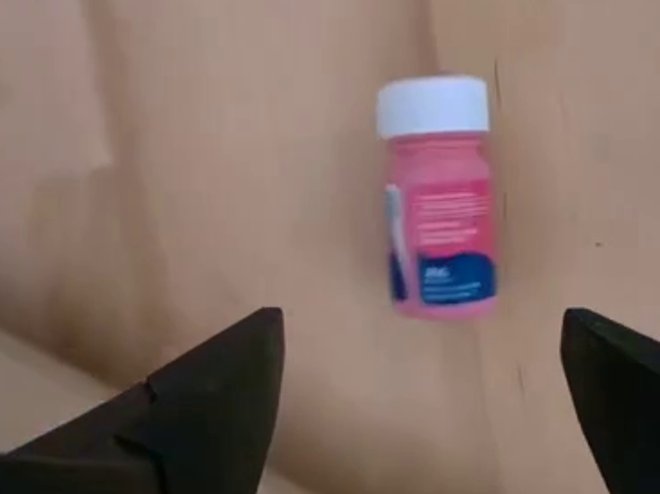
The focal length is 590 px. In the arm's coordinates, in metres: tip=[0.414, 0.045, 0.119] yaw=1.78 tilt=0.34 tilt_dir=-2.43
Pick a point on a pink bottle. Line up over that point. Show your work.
Pink bottle: at (428, 108)
Going straight down, the gripper lands at: (450, 274)
Offset right in the picture ≈ -0.008 m
Offset up in the picture ≈ 0.053 m
Picture right, in the arm's axes = (cos(yaw), sin(yaw)) = (cos(1.78), sin(1.78)) = (-0.208, 0.978)
Picture up, in the arm's axes = (-sin(yaw), cos(yaw)) = (-0.978, -0.208)
Move = offset right × picture right + offset up × picture up = -0.008 × (-0.208, 0.978) + 0.053 × (-0.978, -0.208) = (-0.050, -0.019) m
Target = tip + move = (0.414, 0.045) + (-0.050, -0.019) = (0.364, 0.026) m
Distance to move = √((-0.050)² + (-0.019)²) = 0.053 m
Lined up before moving (within 0.02 m)? 0.053 ≥ 0.02, so no
